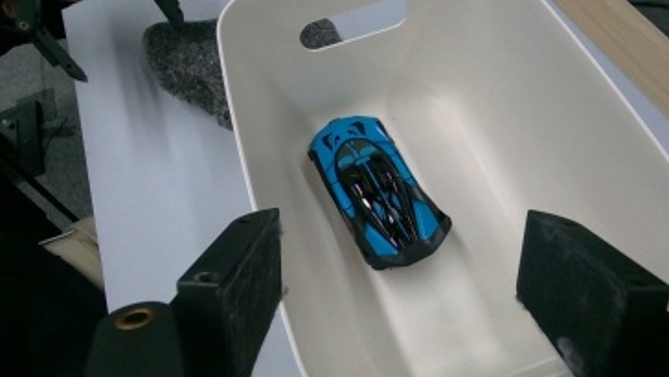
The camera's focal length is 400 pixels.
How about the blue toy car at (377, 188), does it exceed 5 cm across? yes
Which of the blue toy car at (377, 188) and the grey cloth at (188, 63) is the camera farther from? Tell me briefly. The grey cloth is deeper.
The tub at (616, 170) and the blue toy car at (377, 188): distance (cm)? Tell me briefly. Roughly 15.4 cm.
